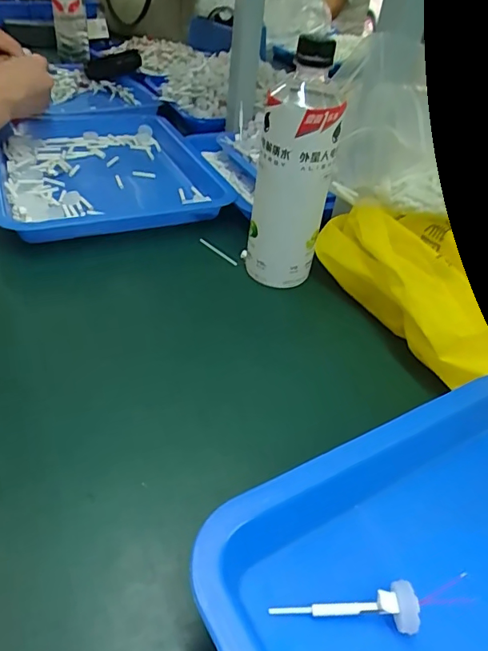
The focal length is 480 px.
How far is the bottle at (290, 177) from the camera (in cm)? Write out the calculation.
Edges: (320, 36), (267, 287)
Physical size ≈ 23.5 cm
Size in the image = √((320 - 267)² + (287 - 36)²) = 257 px
Distance from the camera = focal length × physical size / size in the image = 480 × 23.5 / 257 = 43.9 cm
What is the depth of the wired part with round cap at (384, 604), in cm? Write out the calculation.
Edges: (269, 608), (419, 631)
Physical size ≈ 6.9 cm
Size in the image = √((419 - 269)² + (631 - 608)²) = 152 px
Distance from the camera = focal length × physical size / size in the image = 480 × 6.9 / 152 = 21.8 cm
